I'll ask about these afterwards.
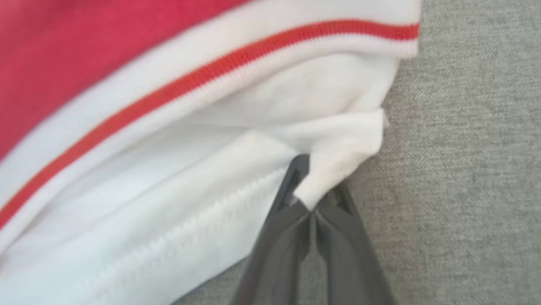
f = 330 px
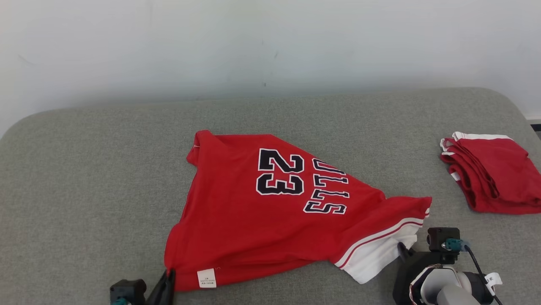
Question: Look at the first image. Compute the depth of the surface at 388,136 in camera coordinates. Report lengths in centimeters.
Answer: 10.1

